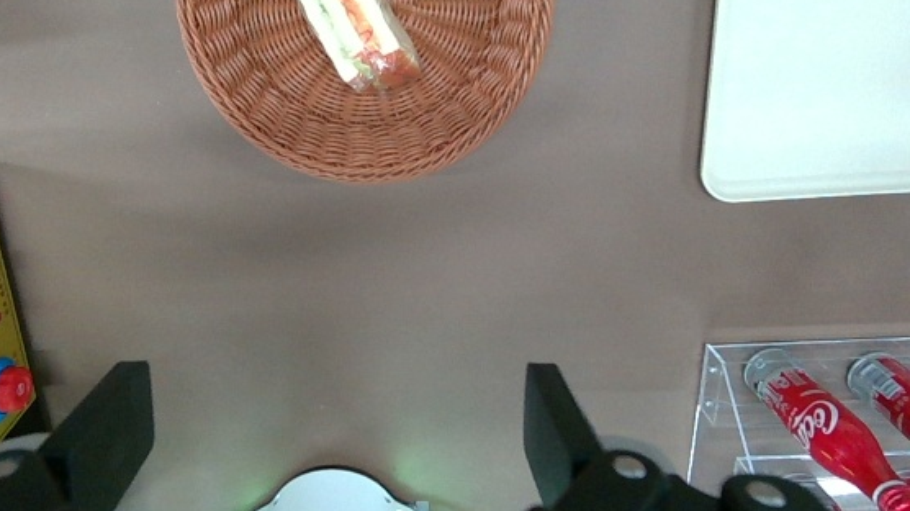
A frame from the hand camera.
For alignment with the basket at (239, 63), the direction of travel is left.
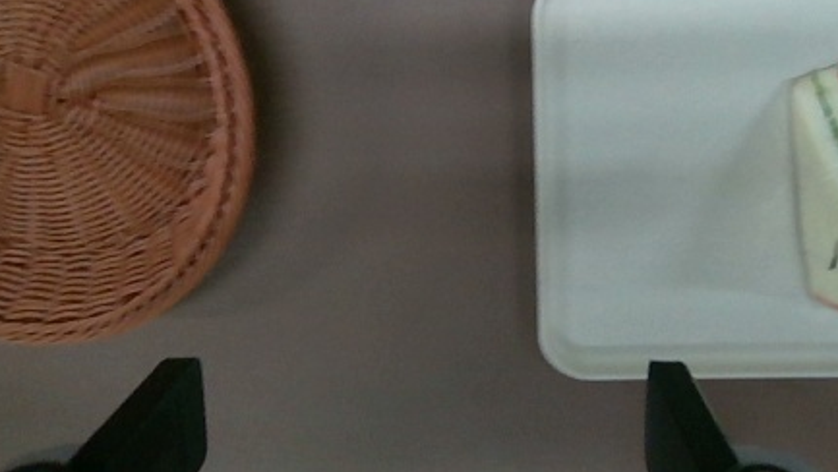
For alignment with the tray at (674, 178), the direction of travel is right.
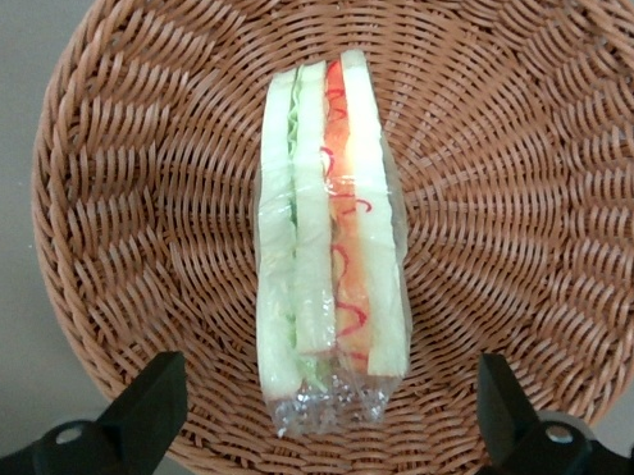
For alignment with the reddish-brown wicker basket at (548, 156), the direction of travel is right.
